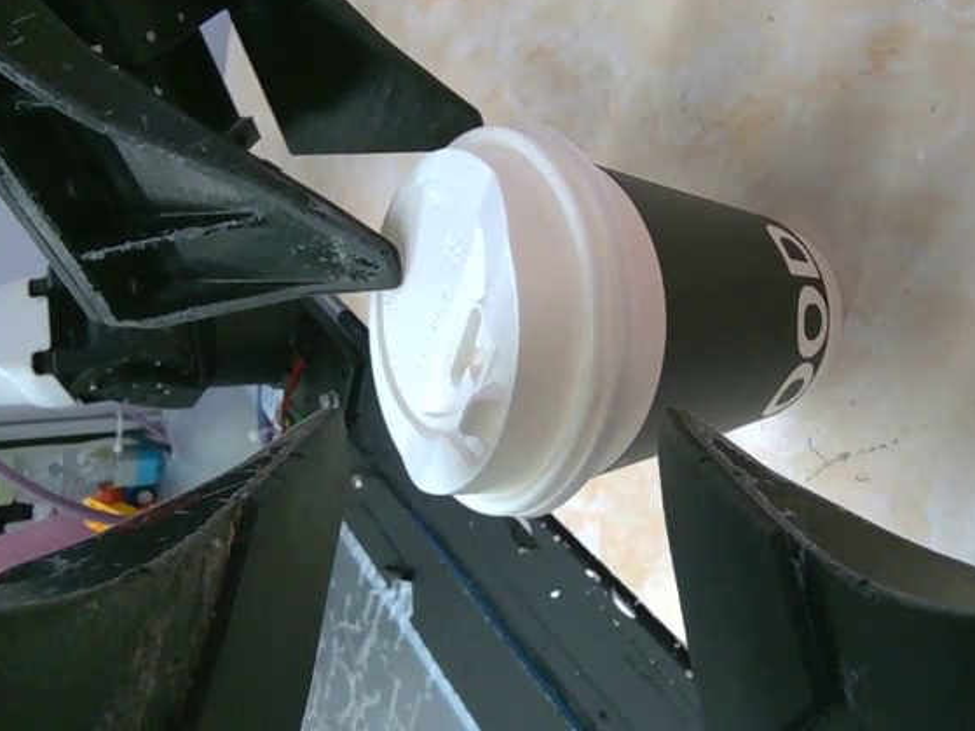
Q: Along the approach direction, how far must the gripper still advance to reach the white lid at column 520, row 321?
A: Around 12 mm forward.
